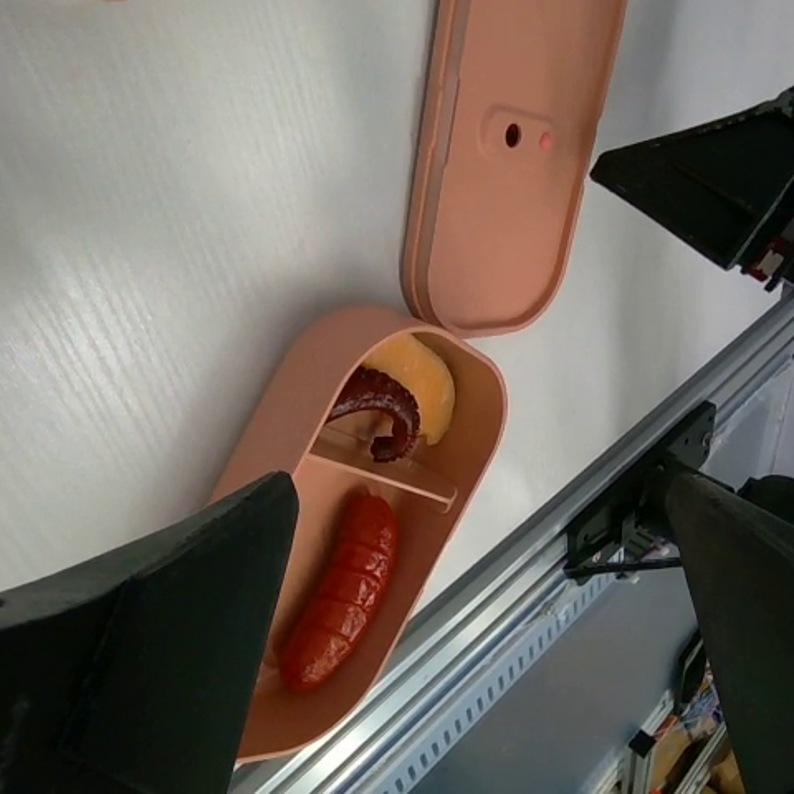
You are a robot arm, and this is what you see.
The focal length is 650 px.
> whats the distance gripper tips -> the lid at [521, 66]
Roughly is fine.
approximately 20 centimeters
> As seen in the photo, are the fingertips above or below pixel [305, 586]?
above
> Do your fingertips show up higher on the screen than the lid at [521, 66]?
no
